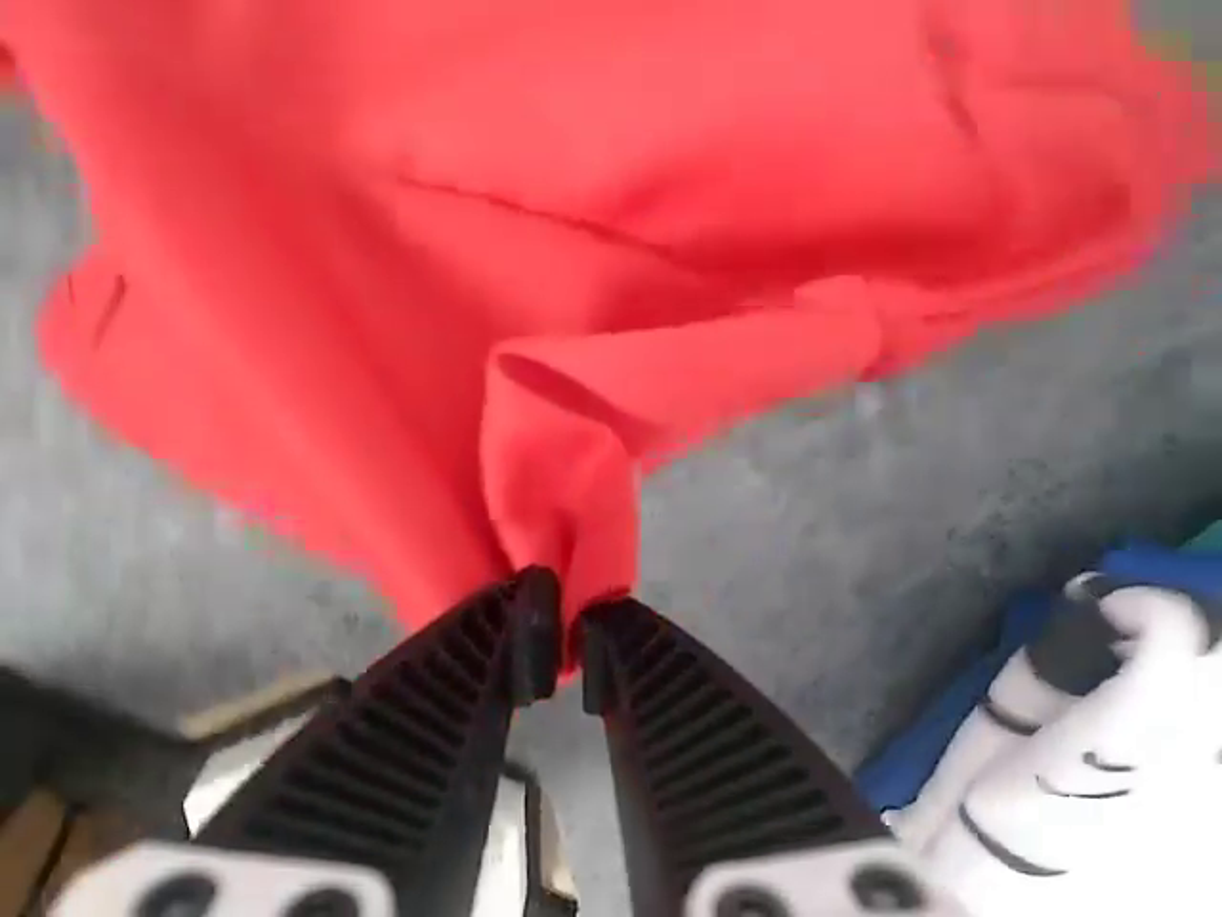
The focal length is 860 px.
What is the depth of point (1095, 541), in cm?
22.6
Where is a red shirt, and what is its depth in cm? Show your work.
Position in the image: (573, 268)
Edges: (44, 315), (1035, 315)
Size in pixels = 1035 - 44 = 991 px
Physical size ≈ 22.8 cm
Depth = focal length × physical size / size in pixels = 860 × 22.8 / 991 = 19.8 cm
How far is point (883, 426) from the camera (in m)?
0.213
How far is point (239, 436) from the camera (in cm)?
19.1
